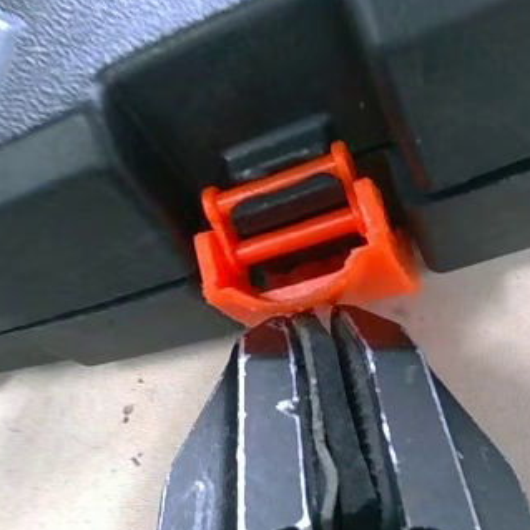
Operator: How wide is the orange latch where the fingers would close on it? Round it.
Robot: 3 cm
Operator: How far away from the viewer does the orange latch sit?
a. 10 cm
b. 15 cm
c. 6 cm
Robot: a
